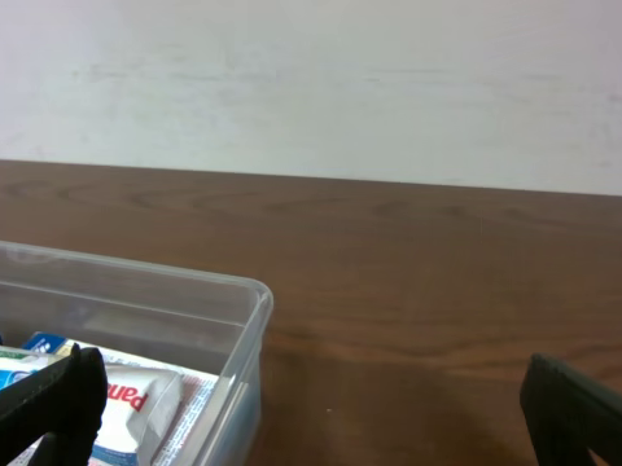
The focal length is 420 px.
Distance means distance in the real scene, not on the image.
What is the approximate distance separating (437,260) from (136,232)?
34.3cm

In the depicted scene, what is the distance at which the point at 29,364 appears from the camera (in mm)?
247

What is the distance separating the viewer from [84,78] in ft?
2.000

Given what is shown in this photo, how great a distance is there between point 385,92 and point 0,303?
18.36 inches

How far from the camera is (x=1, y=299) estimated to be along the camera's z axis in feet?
1.075

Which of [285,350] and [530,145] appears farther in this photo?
[530,145]

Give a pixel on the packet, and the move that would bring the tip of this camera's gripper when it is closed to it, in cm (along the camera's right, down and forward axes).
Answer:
(143, 387), offset (-9.9, 5.7, 15.2)

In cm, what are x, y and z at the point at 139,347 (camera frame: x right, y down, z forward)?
(-13.3, 8.9, 32.7)

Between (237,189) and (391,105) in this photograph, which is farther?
(237,189)

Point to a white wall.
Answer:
(318,78)

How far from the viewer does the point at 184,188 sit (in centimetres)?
60.0

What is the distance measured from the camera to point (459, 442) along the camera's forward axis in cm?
26.2

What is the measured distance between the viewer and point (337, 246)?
461 millimetres

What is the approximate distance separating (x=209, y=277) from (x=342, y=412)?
12.7cm

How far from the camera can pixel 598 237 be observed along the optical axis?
467mm

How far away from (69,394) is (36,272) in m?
0.269

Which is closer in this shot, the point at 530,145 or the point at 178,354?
the point at 178,354

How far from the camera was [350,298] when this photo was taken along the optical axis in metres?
0.385

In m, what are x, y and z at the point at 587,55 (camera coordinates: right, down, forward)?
(0.321, -0.206, 0.479)
